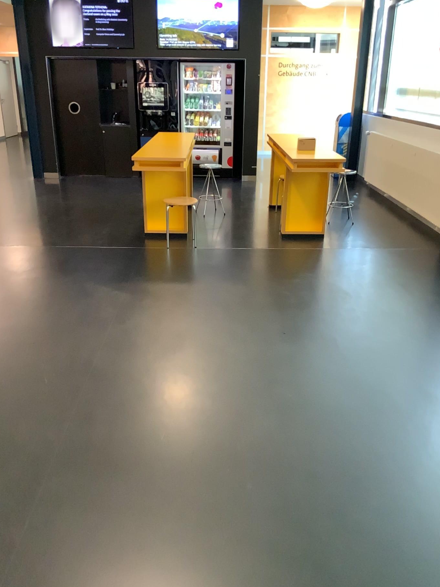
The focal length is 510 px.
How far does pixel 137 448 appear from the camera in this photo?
93.0 inches

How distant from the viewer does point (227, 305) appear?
386 centimetres

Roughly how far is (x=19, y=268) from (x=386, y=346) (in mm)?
3105

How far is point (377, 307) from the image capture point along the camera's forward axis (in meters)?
3.84

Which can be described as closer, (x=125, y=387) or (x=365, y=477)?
(x=365, y=477)

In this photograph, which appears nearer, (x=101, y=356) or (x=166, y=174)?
(x=101, y=356)

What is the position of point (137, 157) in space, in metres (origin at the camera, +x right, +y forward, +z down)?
(-0.79, 4.91, -1.30)

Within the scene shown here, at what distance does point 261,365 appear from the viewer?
3.05 meters

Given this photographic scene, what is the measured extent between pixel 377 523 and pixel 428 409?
0.87 metres

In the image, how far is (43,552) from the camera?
184 centimetres

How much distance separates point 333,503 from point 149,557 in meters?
0.74

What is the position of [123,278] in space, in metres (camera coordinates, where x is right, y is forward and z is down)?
(-0.81, 4.31, -0.12)

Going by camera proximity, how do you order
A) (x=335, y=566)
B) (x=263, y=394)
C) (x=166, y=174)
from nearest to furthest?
(x=335, y=566) → (x=263, y=394) → (x=166, y=174)

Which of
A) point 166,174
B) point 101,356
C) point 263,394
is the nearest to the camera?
point 263,394

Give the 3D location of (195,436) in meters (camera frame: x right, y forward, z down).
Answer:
(-0.11, 2.45, 0.68)

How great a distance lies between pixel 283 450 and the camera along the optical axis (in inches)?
92.5

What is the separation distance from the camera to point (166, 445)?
238 cm

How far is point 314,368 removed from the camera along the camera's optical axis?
3.02 metres

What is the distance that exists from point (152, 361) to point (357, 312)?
1.58 metres

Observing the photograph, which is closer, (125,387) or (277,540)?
(277,540)

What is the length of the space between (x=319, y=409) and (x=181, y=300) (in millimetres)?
1608

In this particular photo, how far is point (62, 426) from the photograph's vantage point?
2.48 metres

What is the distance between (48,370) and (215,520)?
1.43 metres
